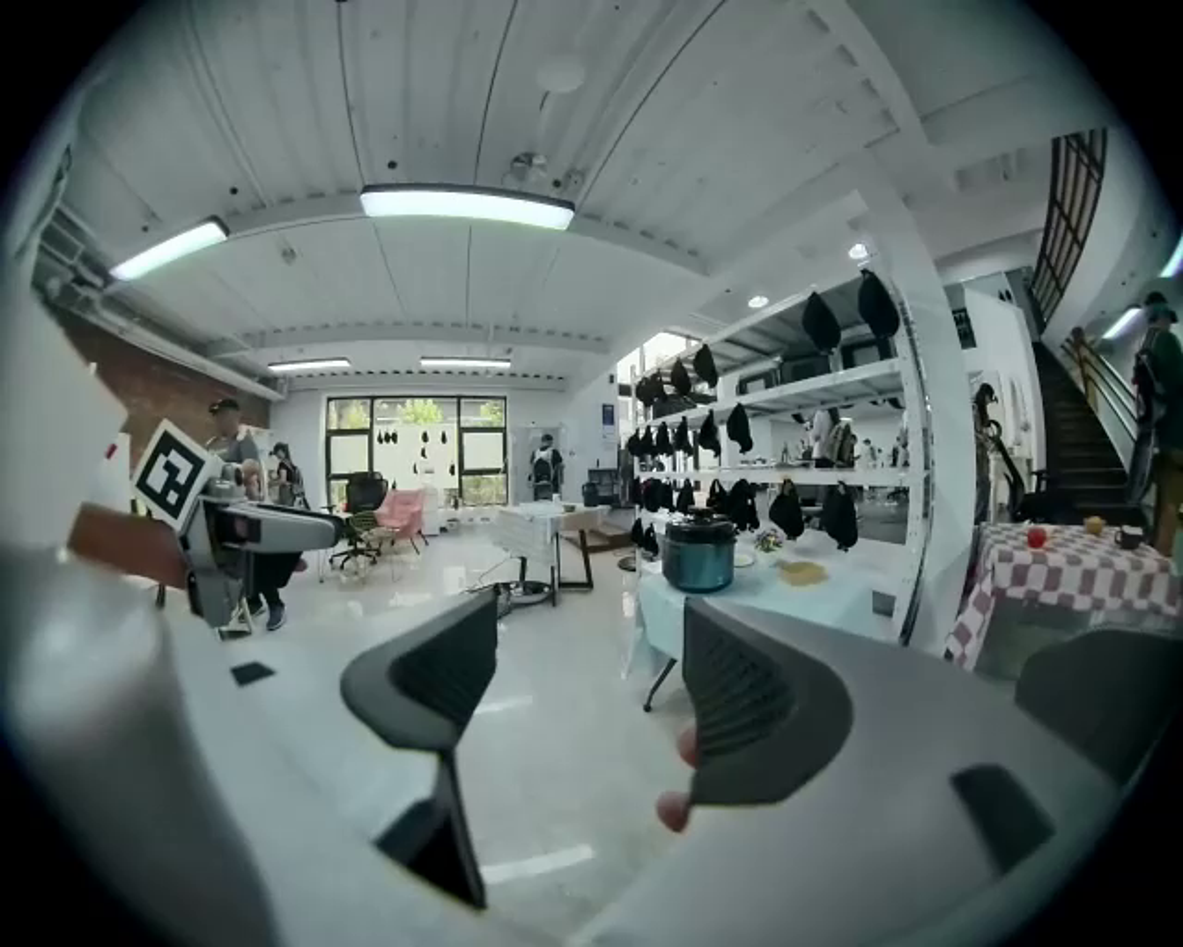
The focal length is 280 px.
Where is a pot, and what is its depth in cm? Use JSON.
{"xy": [699, 544], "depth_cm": 86.1}
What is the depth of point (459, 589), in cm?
239.4
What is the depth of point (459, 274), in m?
2.17
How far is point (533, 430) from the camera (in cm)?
514.9
